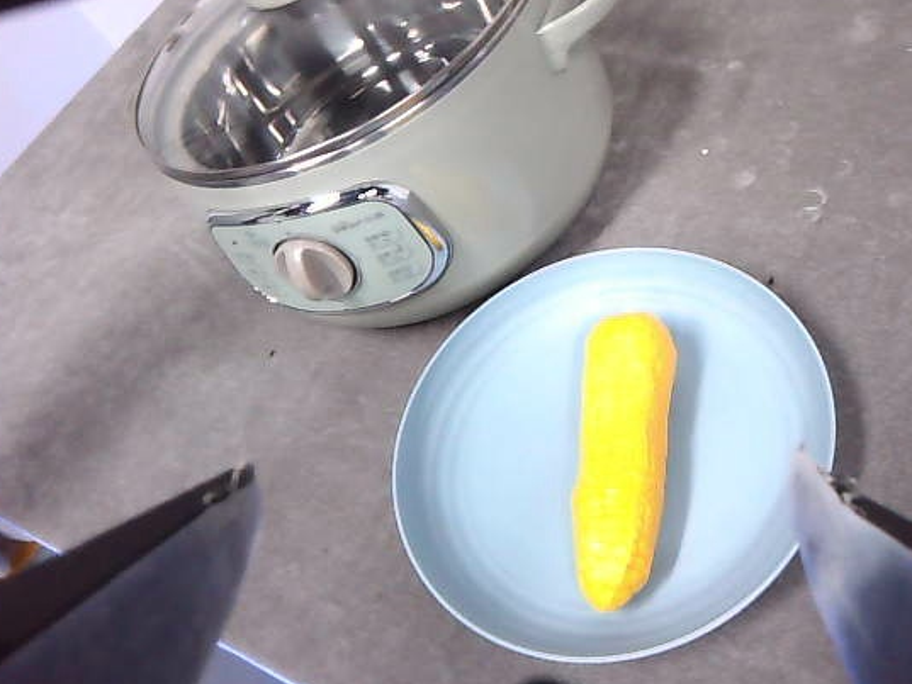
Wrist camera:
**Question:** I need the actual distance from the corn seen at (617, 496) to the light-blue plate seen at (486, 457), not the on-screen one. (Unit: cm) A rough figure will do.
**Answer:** 9

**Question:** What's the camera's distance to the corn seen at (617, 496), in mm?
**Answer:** 306

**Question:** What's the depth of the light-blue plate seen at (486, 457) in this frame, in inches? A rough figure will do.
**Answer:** 15

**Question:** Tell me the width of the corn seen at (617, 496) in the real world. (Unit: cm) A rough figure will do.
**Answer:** 4

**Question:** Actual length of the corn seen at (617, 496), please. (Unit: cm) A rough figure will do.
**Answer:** 13

